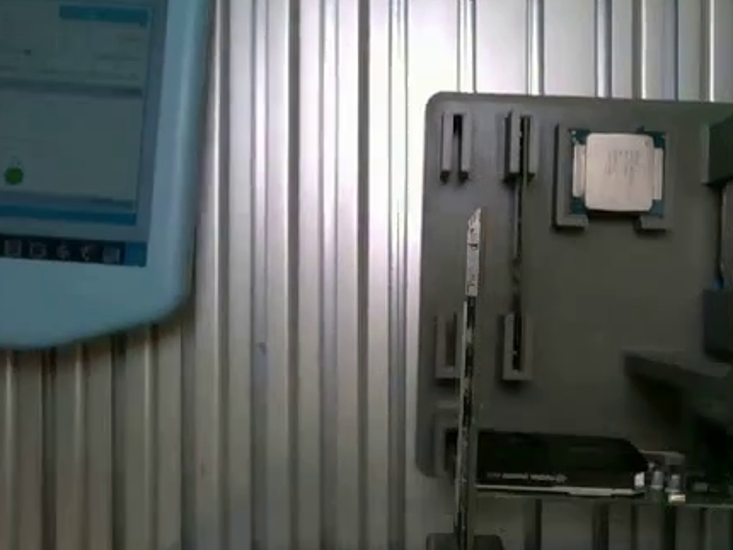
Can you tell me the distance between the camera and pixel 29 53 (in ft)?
1.224

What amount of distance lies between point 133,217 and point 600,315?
0.853 ft

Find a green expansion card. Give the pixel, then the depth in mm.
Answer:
[583, 464], 302 mm

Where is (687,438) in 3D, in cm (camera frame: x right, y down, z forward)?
(18.3, 9.3, 36.6)

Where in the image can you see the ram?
(471, 382)

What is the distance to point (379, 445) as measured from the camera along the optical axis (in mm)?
384

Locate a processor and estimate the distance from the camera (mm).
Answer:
[612,172], 361 mm

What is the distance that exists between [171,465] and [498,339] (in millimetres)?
201

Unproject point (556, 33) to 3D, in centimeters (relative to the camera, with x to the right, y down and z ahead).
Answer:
(11.1, -14.0, 38.7)

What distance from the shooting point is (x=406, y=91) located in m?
0.393

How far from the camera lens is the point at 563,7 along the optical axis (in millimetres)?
388

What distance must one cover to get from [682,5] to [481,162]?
152 mm

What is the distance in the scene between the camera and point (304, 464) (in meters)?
0.385

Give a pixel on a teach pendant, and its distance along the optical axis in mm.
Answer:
(19, 108), 371 mm

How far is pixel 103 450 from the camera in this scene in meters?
0.391

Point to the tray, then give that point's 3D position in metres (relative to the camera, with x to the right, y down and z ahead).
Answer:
(583, 331), at (0.123, 0.032, 0.372)

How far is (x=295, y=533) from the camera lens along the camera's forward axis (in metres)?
0.383

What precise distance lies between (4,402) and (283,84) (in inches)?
9.63

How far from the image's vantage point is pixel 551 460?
0.306 meters
